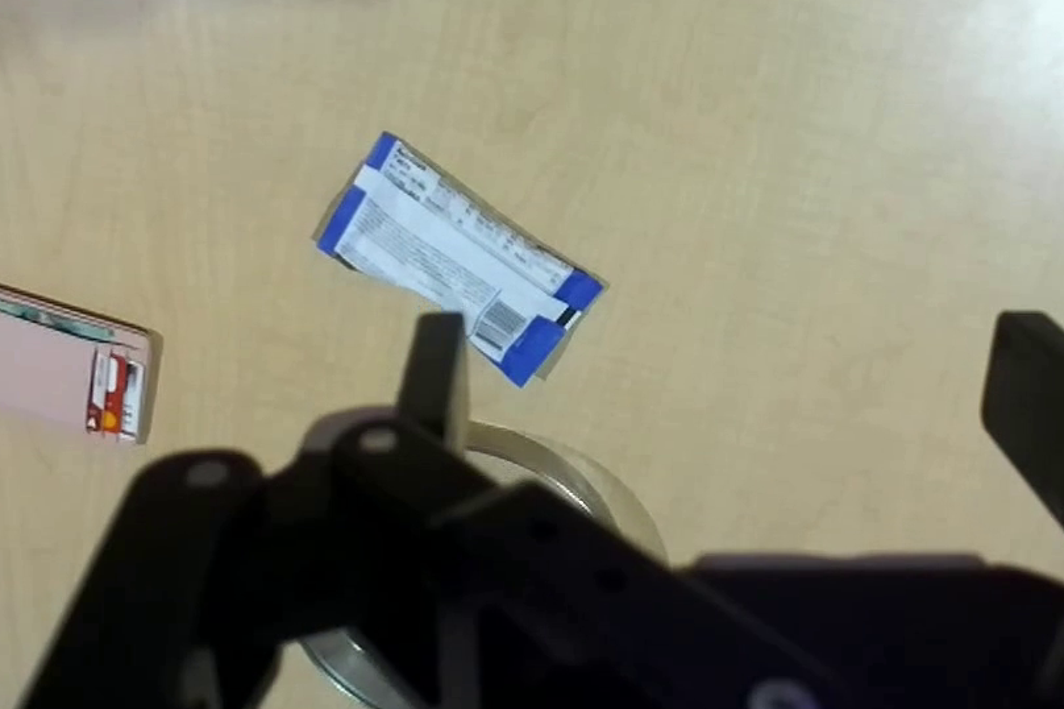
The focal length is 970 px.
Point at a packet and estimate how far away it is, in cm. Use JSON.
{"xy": [456, 255], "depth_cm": 49.4}
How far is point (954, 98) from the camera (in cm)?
46.1
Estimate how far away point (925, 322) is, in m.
0.501
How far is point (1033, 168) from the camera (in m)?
0.468
